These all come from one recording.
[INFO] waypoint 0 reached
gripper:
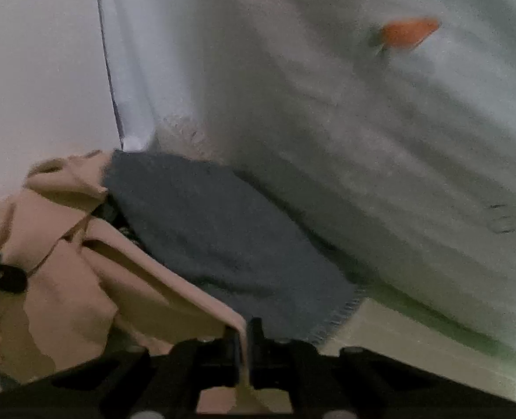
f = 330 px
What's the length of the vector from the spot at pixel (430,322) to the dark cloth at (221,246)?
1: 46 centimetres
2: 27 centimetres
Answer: 2
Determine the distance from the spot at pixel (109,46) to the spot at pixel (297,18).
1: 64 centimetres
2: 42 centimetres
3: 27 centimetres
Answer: 2
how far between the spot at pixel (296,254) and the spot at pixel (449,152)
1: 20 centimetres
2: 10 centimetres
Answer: 1
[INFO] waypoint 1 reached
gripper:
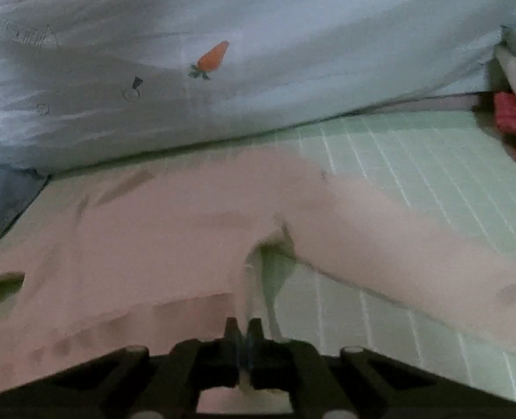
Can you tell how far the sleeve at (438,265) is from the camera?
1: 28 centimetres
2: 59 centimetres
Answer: 1
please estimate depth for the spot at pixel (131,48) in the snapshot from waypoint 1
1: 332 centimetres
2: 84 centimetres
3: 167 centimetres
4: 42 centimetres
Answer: 4
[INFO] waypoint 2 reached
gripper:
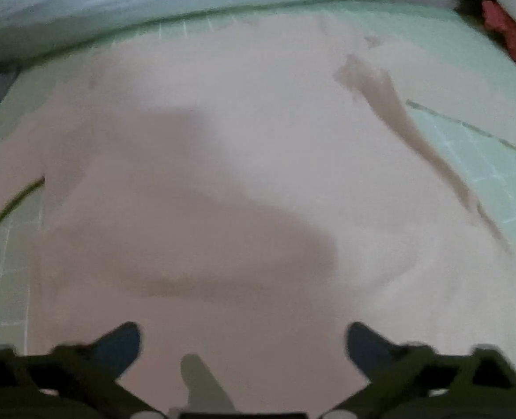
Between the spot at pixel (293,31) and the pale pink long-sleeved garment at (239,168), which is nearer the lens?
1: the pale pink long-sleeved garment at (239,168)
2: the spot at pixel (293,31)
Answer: 1
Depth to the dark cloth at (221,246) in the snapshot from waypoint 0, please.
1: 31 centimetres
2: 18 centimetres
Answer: 1
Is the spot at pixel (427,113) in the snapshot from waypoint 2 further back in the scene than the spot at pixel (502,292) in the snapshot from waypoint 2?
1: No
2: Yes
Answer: 2
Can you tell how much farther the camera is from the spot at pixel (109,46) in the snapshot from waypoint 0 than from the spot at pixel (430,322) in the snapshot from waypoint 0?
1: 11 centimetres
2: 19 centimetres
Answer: 2
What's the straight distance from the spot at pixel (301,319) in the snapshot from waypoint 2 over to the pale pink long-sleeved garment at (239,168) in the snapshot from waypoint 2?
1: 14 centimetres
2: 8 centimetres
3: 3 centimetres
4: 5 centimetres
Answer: 1
